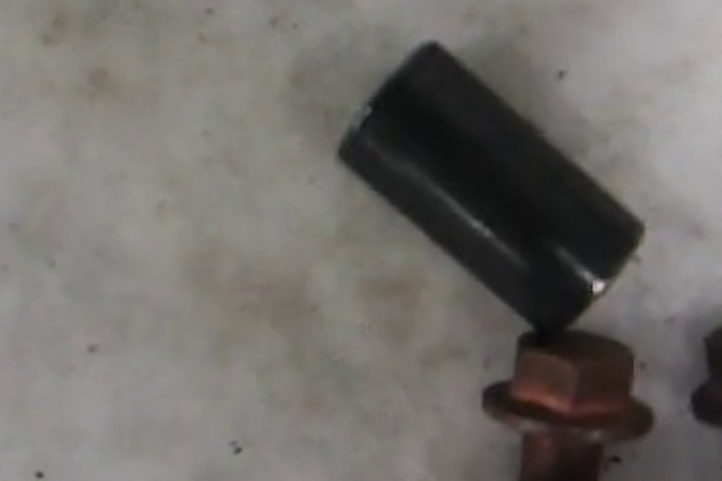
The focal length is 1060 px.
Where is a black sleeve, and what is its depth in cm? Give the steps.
Location: (490, 212)
Endpoints: (376, 91), (606, 290)
Span in pixels = √((606 − 376)² + (290 − 91)²) = 304 px
True span ≈ 3.5 cm
Distance from the camera = focal length × true span / span in pixels = 1060 × 3.5 / 304 = 12.2 cm
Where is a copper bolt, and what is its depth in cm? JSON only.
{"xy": [567, 387], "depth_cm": 12.2}
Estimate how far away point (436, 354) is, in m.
0.138
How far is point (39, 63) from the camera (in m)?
0.135
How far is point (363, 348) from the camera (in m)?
0.138
